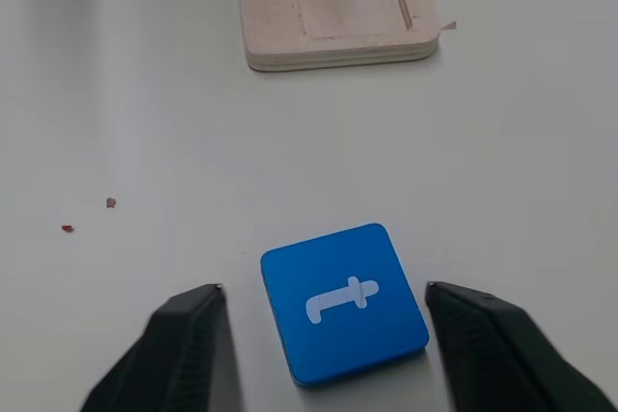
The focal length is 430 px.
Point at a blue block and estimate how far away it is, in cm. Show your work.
Pixel: (346, 311)
Endpoints: (323, 236), (364, 368)
Size in the image = sqrt((364 - 323)^2 + (368 - 236)^2) = 138 px
Physical size: about 3.2 cm
Distance from the camera = focal length * physical size / size in the image = 430 * 3.2 / 138 = 10.0 cm
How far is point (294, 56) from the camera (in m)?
0.138
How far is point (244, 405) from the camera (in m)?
0.095
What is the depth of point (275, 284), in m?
0.100
